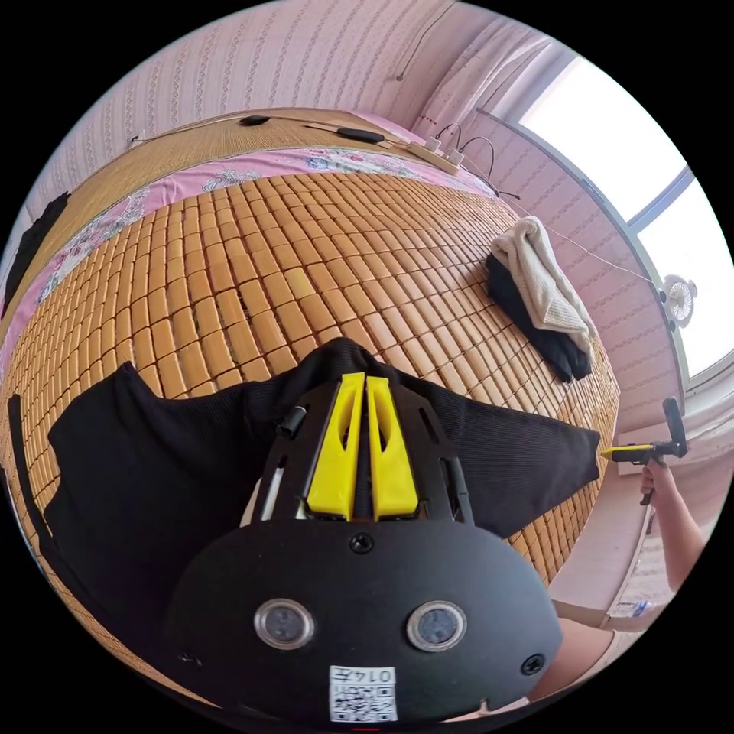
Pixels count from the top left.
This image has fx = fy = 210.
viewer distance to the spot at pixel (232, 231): 0.215 metres
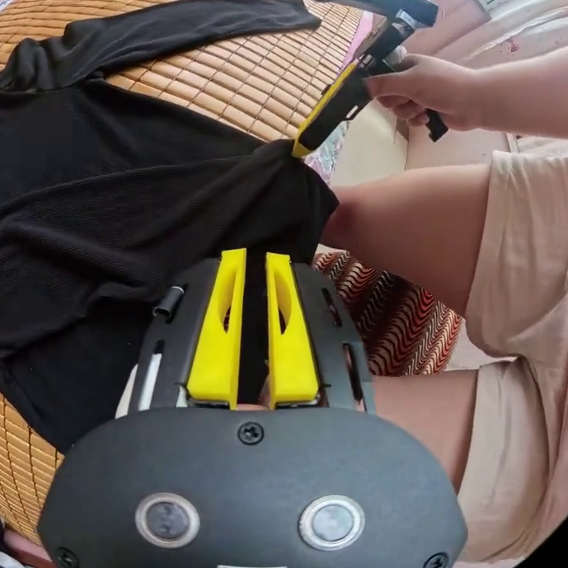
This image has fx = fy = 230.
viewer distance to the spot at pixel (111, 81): 0.177 metres
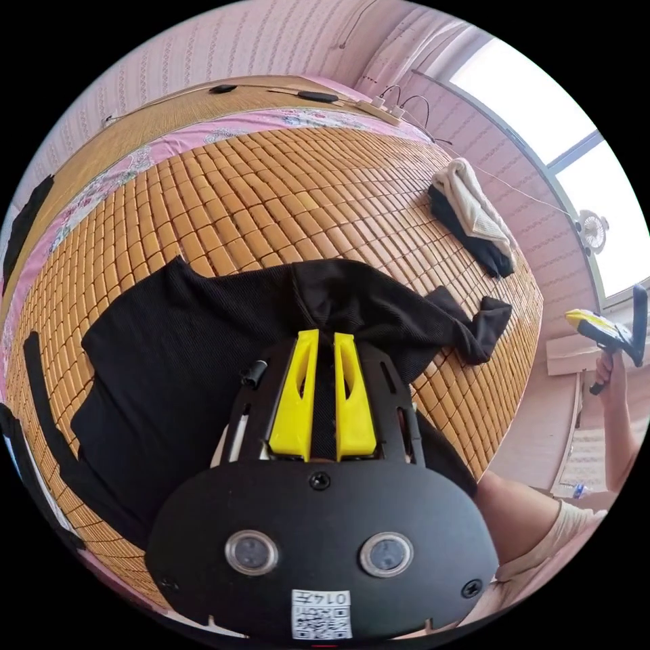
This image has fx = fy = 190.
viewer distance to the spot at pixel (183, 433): 0.154 metres
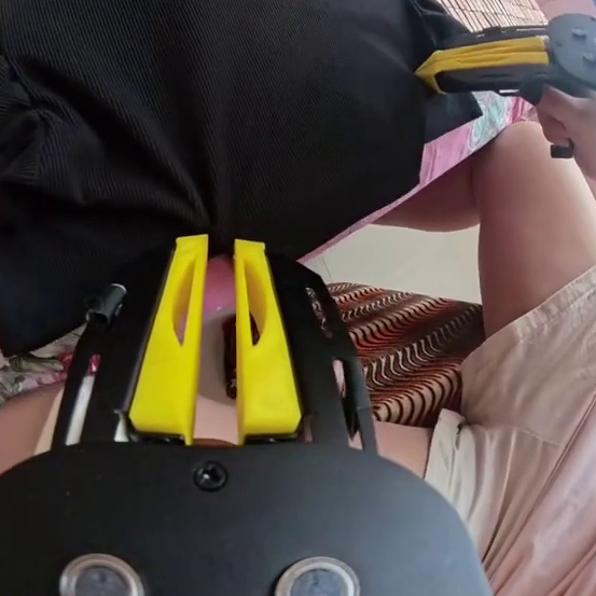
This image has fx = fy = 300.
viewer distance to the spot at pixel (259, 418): 0.069 metres
